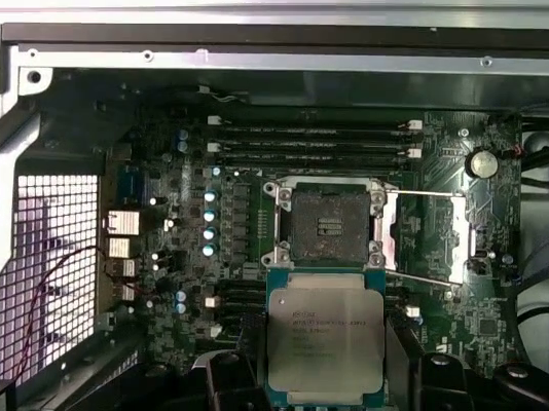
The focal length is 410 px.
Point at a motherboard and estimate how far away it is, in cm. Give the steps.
Position in the image: (245, 194)
Endpoints: (109, 235), (518, 240)
Size in pixels = √((518 − 109)² + (240 − 235)²) = 409 px
Actual size ≈ 30.1 cm
Distance = focal length × actual size ÷ size in pixels = 410 × 30.1 ÷ 409 = 30.2 cm
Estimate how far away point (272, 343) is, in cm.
15.1
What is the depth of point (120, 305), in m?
0.309
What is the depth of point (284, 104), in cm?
30.7
